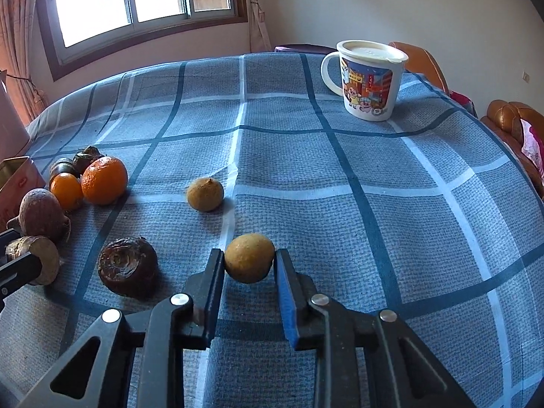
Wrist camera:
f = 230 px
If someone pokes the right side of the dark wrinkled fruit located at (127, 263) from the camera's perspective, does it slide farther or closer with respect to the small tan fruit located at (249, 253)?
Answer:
farther
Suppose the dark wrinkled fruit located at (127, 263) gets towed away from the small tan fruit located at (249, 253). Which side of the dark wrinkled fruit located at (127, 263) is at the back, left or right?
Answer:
right
